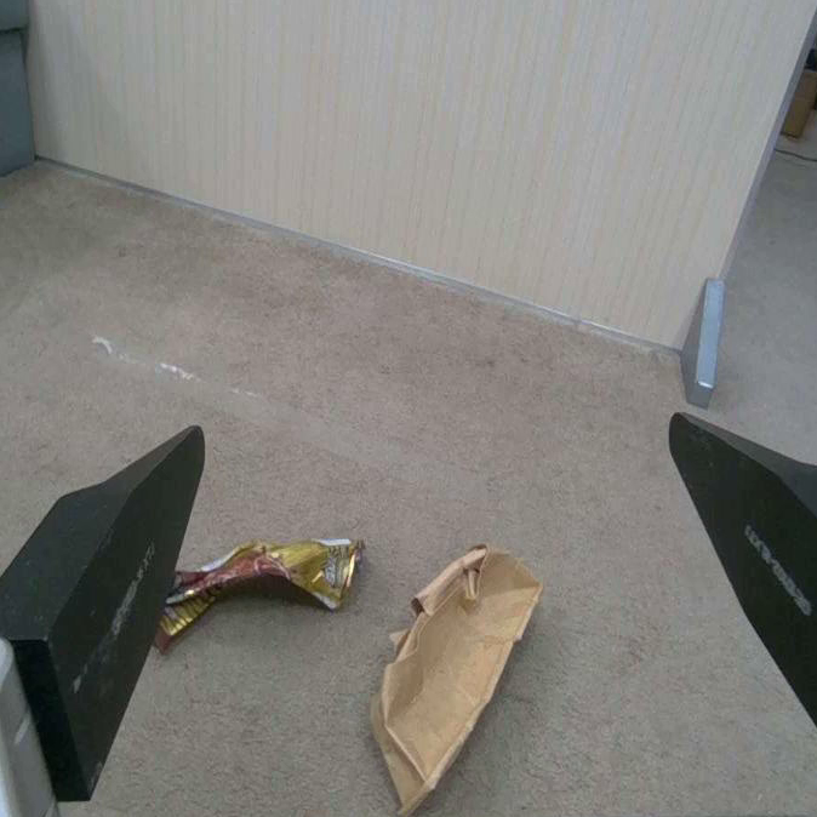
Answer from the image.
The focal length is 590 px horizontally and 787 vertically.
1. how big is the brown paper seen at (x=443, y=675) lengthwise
183 millimetres.
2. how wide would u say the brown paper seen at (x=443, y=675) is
81 millimetres.
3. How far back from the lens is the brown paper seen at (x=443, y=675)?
473 millimetres.
